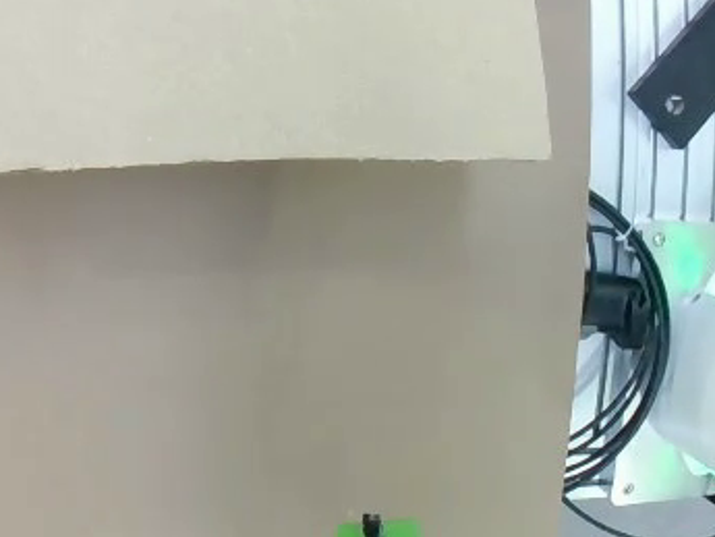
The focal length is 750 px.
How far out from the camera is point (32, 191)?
1.122 feet

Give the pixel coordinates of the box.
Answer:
(125, 42)

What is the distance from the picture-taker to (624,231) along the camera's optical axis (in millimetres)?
577

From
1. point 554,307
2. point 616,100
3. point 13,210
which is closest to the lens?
point 13,210

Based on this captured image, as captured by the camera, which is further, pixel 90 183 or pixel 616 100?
pixel 616 100

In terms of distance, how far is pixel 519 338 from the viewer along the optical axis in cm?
43.2

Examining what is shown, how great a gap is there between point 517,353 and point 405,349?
0.231 ft

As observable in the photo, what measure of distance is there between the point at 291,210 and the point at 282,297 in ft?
0.149

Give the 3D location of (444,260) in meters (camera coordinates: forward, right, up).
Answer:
(0.409, 0.048, 0.005)

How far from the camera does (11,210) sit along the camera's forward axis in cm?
34.0

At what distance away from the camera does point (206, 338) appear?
0.380 m

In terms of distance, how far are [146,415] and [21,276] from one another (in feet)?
0.321

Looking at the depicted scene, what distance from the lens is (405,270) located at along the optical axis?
1.325ft

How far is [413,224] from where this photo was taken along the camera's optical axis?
400mm

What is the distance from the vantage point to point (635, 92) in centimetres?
58.4

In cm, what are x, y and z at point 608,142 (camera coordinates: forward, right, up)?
(59.0, 20.5, 10.6)

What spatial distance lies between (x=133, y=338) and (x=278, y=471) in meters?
0.111

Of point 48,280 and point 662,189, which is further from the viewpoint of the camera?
point 662,189
